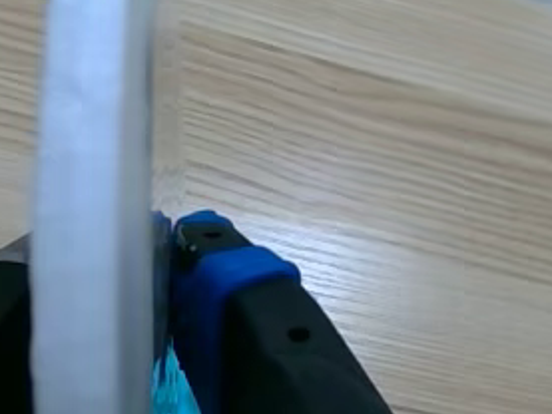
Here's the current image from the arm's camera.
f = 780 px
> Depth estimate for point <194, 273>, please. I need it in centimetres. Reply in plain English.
Around 10.9 centimeters.
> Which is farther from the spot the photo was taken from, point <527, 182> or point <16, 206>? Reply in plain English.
Probably point <527, 182>.
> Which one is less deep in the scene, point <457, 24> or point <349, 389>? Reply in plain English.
Point <349, 389> is closest.
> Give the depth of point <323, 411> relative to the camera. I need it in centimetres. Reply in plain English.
It's about 7.6 centimeters away.
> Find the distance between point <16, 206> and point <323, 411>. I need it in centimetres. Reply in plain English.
Somewhere around 18.4 centimeters.
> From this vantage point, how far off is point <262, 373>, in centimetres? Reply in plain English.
Somewhere near 9.0 centimeters.
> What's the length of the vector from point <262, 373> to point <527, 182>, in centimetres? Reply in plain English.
23.5 centimeters or so.
